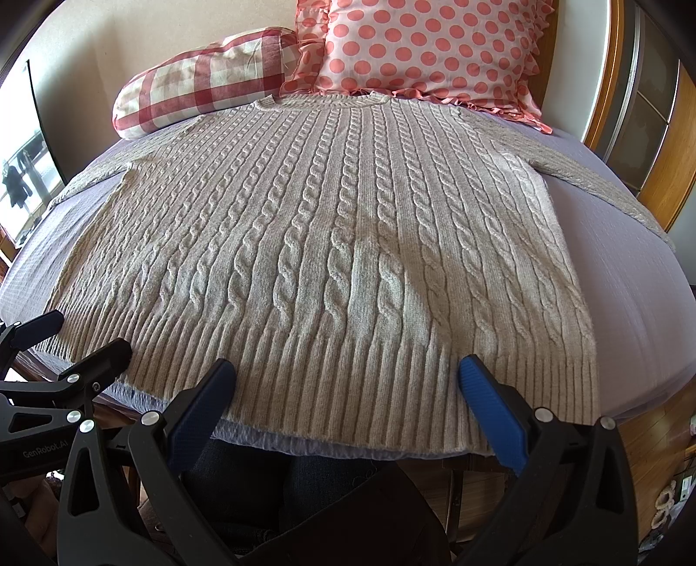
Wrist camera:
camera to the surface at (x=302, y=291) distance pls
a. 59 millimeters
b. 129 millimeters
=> b.
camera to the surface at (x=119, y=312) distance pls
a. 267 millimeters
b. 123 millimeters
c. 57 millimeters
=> b.
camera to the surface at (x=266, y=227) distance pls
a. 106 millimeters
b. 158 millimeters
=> b.
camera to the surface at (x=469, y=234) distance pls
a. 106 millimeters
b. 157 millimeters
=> b.
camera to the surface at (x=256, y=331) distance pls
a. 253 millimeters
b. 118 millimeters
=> b.
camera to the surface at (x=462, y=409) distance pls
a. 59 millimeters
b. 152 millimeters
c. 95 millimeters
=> c.
